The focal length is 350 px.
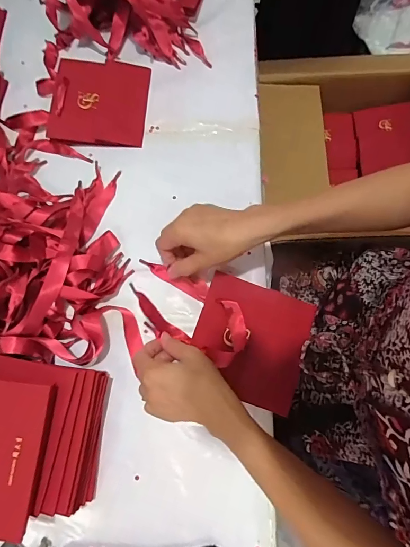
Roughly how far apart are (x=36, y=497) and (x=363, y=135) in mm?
919

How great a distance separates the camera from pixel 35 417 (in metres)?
0.350

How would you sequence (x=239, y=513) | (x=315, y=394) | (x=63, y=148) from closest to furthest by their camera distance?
(x=239, y=513) < (x=315, y=394) < (x=63, y=148)

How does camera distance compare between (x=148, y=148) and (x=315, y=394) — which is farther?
(x=148, y=148)

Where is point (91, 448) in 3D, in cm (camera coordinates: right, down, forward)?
(-12.9, 19.7, 39.1)

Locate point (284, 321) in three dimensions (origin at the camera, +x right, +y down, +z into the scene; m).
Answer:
(0.100, 0.060, 0.436)

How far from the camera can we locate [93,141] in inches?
19.98

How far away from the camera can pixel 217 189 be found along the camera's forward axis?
1.627ft

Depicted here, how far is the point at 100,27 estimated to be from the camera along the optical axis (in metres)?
0.560

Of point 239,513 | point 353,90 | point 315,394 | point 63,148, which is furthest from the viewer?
point 353,90

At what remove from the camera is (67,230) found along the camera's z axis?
0.446 m

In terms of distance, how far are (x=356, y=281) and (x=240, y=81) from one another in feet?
1.139

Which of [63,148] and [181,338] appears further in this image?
[63,148]

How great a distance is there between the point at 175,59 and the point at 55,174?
261 mm

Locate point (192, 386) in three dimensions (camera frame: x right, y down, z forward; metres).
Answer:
(-0.012, 0.112, 0.345)

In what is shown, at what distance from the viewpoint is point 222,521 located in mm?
392

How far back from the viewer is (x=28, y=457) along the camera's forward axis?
1.118 ft

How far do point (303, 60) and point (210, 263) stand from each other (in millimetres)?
713

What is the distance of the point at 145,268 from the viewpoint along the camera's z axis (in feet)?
1.525

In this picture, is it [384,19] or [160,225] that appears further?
[384,19]

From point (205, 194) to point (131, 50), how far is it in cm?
29.2

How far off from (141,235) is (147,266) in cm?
4.5

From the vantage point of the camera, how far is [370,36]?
3.024ft
